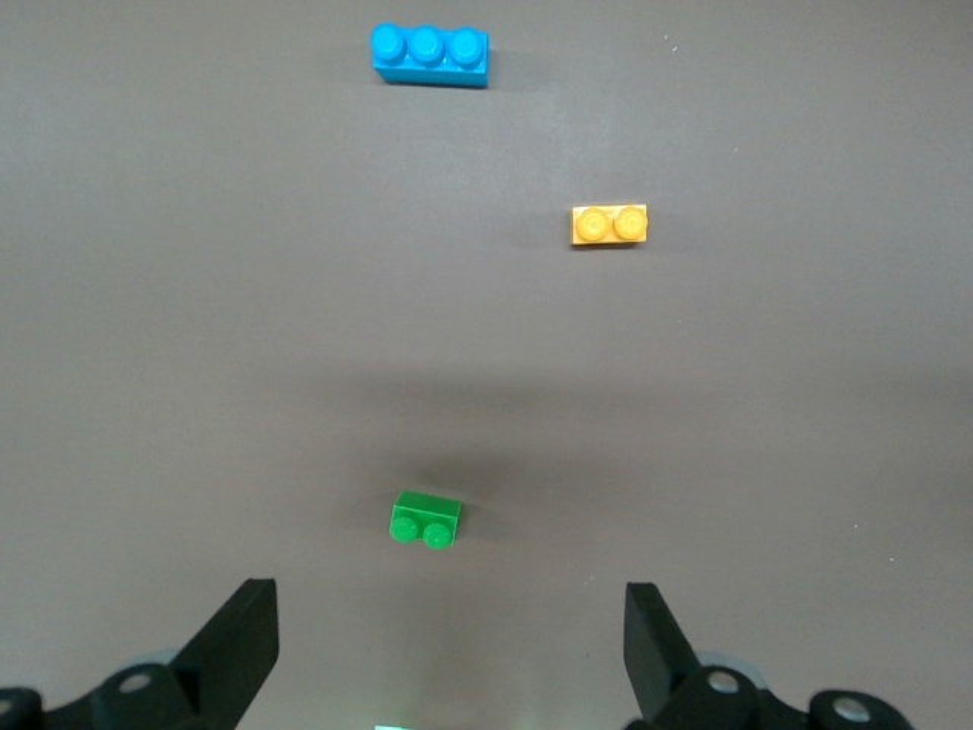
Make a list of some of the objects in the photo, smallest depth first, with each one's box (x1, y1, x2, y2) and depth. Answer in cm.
1. blue toy brick: [371, 23, 490, 88]; 46.7 cm
2. yellow toy brick: [572, 204, 649, 246]; 49.2 cm
3. green toy brick: [389, 491, 462, 549]; 55.9 cm

